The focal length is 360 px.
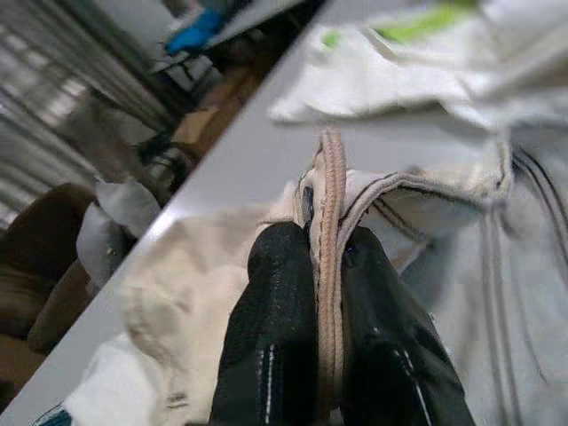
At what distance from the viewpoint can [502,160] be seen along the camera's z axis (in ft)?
0.830

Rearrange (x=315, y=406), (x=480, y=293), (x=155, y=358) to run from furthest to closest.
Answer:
1. (x=155, y=358)
2. (x=480, y=293)
3. (x=315, y=406)

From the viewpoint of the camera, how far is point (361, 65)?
1.465ft

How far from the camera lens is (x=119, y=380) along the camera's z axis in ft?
1.016

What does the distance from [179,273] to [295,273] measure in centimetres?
24.4

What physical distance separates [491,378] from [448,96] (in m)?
0.215

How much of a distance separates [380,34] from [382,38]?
0.059 feet

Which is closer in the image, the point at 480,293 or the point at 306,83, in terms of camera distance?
the point at 480,293

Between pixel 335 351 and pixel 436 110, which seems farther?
pixel 436 110

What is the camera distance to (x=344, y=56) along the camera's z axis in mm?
493

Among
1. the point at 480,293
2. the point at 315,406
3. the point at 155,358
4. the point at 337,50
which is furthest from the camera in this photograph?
the point at 337,50

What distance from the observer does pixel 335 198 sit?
7.5 centimetres

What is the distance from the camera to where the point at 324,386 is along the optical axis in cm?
6.0

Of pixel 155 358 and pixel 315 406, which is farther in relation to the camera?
pixel 155 358

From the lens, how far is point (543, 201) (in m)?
0.223

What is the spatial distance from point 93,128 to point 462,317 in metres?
1.172

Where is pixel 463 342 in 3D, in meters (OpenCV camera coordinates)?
(0.101, 0.073, 0.205)

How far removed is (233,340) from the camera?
6.0cm

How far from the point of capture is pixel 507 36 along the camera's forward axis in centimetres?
25.1

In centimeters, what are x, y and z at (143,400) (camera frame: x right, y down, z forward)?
(-11.4, 14.8, 28.4)

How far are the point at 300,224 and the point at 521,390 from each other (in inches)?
6.53

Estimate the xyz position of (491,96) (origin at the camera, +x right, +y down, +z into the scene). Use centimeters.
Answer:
(15.2, -8.8, 26.6)

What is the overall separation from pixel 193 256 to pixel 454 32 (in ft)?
1.064
